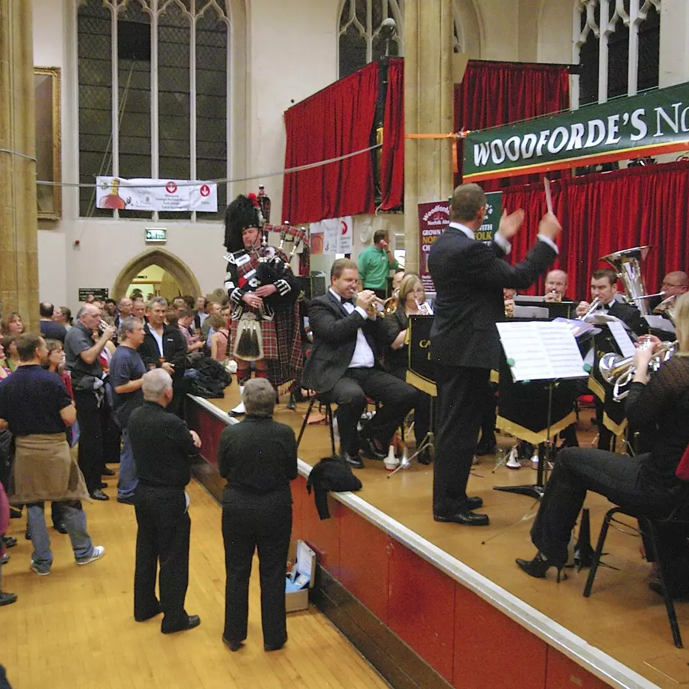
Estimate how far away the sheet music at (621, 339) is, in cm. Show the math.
Opposite edges: (613, 320), (632, 356)
Physical span: about 20.1 cm
Span in pixels = sqrt((632 - 613)^2 + (356 - 320)^2) = 41 px
Focal length: about 760 px
Depth = focal length * physical span / span in pixels = 760 * 20.1 / 41 = 372.6 cm
